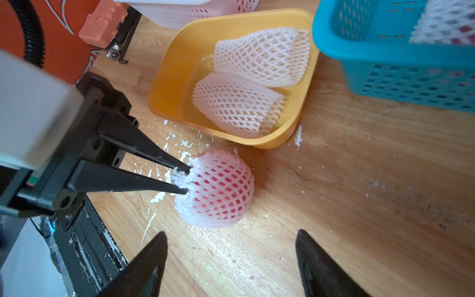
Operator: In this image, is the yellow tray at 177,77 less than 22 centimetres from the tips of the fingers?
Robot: No
